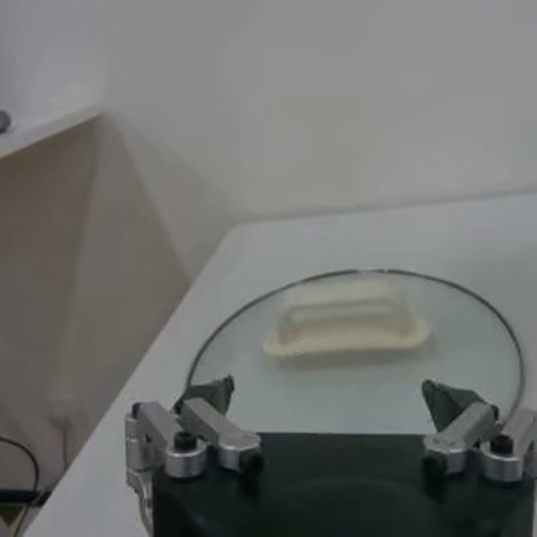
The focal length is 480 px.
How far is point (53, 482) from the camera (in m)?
1.147
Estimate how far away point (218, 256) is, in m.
0.644
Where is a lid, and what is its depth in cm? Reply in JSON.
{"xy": [346, 390], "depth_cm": 38.6}
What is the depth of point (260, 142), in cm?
68.3
